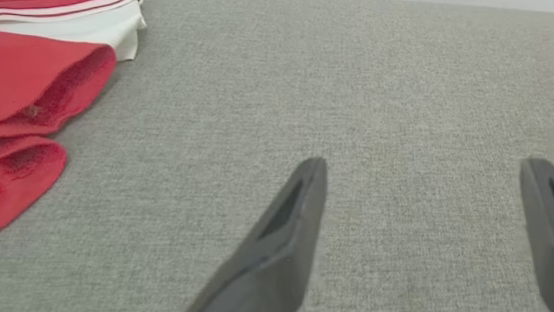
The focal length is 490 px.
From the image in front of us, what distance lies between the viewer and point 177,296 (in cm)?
18.4

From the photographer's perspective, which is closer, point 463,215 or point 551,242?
point 551,242

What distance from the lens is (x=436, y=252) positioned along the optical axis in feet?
0.601

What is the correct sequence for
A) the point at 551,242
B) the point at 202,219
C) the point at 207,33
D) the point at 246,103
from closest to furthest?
the point at 551,242
the point at 202,219
the point at 246,103
the point at 207,33

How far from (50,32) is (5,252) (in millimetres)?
140

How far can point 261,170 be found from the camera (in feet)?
0.726

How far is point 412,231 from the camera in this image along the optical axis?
7.52 inches

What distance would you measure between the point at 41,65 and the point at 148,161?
0.067 metres

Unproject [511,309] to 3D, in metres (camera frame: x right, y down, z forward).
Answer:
(0.081, 0.056, 0.164)

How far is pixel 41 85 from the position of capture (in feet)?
0.781

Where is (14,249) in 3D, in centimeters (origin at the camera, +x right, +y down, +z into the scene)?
(-9.0, 3.2, 20.5)

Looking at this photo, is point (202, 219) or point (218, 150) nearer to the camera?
point (202, 219)

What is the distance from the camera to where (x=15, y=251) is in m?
0.204

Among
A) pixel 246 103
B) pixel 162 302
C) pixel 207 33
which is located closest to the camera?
pixel 162 302

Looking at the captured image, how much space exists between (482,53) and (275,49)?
0.127 m

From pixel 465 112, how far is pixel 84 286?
178mm

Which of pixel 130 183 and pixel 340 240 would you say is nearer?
pixel 340 240

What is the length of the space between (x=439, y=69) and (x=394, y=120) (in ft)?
0.198

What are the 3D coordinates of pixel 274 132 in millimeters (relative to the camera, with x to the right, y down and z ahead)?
(-1, -11, 239)

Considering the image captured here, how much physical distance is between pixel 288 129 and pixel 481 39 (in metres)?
0.159

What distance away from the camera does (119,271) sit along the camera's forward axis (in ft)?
0.634

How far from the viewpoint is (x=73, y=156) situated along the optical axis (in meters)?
0.238

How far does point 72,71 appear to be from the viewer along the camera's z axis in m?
0.255
